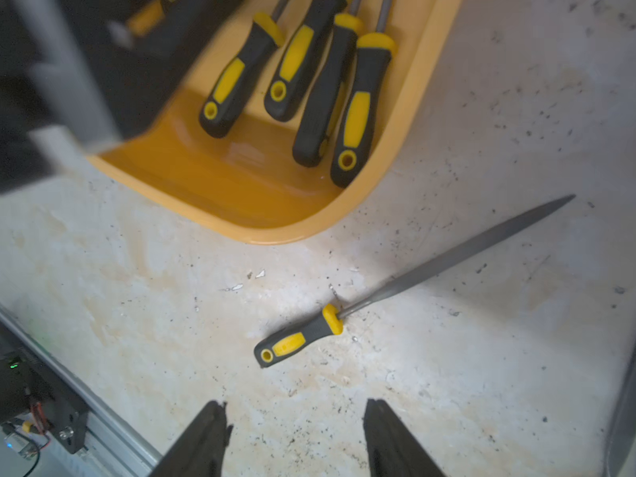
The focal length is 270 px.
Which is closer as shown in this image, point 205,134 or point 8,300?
point 205,134

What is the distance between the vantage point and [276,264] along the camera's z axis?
0.554ft

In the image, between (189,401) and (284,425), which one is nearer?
(284,425)

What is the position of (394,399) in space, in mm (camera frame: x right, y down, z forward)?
(44, 88, 158)

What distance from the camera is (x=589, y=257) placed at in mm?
122

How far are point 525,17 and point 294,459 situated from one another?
262 mm

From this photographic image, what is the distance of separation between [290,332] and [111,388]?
9.10 inches

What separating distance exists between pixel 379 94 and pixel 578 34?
7.3 centimetres

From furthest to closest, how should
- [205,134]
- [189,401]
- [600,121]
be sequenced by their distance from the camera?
[189,401] → [205,134] → [600,121]

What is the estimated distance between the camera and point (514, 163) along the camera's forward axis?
0.409 ft

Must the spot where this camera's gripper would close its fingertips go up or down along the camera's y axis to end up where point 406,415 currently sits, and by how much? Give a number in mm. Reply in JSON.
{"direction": "down", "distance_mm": 42}

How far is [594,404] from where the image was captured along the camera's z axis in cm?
12.8

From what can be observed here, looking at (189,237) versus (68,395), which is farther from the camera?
(68,395)

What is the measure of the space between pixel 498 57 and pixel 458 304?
4.08 inches

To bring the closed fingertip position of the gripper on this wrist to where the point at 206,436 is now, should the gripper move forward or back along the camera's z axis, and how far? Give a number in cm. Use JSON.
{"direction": "back", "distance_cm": 2.7}

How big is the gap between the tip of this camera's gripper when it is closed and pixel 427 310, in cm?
8.4

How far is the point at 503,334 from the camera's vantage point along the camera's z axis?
0.136 metres

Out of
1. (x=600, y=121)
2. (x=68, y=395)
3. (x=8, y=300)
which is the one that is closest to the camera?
(x=600, y=121)

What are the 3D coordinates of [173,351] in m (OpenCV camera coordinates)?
(-0.122, 0.089, 0.213)

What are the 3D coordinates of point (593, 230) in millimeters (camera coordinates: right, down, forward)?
(113, -3, 120)

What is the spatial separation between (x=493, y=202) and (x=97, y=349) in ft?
1.135

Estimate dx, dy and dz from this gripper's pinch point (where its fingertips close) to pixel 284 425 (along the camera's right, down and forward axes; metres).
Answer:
(-0.017, 0.072, 0.094)

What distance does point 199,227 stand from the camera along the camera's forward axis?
0.184 meters

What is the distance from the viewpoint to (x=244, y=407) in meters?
0.196

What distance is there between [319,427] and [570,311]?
0.495ft

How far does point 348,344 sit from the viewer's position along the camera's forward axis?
0.162 meters

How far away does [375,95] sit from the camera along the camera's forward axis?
0.126 meters
